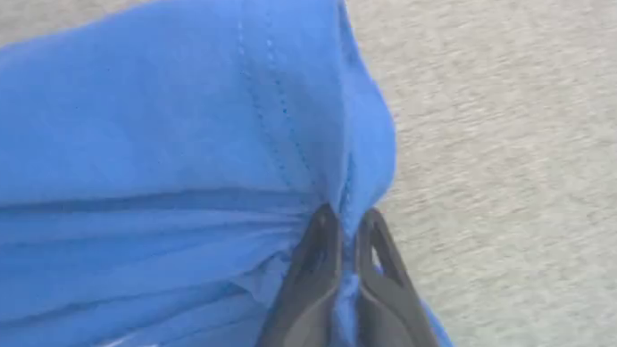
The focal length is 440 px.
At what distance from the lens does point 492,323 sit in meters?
0.12

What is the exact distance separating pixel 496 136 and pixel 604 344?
68 millimetres

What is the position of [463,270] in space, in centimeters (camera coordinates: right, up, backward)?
(4.3, -2.7, -11.9)

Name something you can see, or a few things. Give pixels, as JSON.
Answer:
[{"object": "garment", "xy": [70, 212]}]

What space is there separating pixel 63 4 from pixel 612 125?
0.17m

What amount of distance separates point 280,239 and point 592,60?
0.11 metres

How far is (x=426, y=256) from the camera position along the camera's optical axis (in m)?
0.12

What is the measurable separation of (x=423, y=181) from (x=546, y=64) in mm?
54

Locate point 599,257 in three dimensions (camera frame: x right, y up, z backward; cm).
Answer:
(8.3, -2.4, -12.1)

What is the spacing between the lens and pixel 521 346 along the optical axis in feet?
0.38

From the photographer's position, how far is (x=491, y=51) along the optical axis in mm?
130

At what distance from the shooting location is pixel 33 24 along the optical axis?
126 mm

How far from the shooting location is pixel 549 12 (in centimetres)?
13.3

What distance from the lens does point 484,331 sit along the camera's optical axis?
11.8 cm

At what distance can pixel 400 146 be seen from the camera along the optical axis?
0.403 feet
